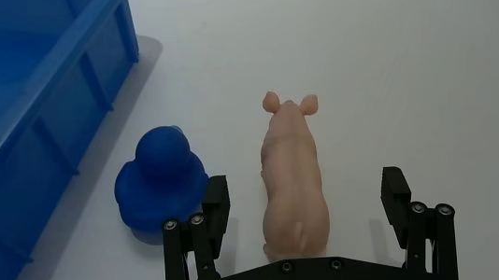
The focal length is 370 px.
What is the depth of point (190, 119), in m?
0.246
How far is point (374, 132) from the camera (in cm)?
25.7
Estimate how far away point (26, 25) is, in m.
0.268
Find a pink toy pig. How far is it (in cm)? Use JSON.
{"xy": [294, 176], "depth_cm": 17.4}
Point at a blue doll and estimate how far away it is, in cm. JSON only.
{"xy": [161, 176], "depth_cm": 17.7}
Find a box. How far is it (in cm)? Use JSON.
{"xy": [63, 50], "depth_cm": 17.5}
